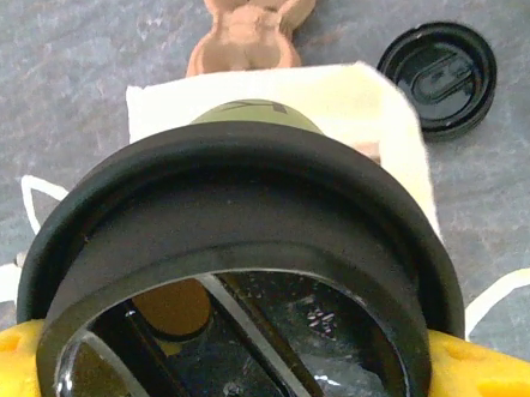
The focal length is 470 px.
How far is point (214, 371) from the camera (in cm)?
8.5
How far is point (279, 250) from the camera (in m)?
0.07
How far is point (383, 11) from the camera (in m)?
0.45
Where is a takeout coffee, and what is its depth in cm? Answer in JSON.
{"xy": [235, 256], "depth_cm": 6.6}
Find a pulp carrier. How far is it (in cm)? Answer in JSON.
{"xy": [256, 2], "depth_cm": 47.5}
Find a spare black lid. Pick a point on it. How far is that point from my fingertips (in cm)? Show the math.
Where the fingertips would meet: at (244, 354), depth ≈ 9.3 cm
Spare black lid: at (438, 77), depth ≈ 37.8 cm
Ahead = object depth - fingertip depth = 37.8 - 9.3 = 28.5 cm
Right of the fingertips ≈ 15.8 cm
Down from the fingertips ≈ -11.7 cm
Distance = sqrt(ahead^2 + right^2 + down^2) = sqrt(28.5^2 + 15.8^2 + (-11.7)^2) = 34.6 cm
